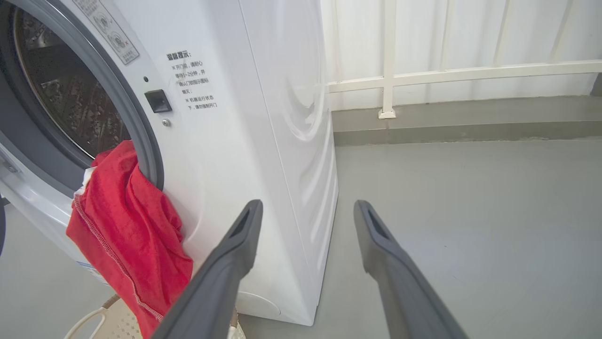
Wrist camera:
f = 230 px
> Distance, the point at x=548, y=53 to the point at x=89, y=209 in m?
1.311 m
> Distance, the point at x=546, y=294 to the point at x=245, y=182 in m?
0.590 m
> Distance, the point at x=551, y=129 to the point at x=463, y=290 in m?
0.755 m
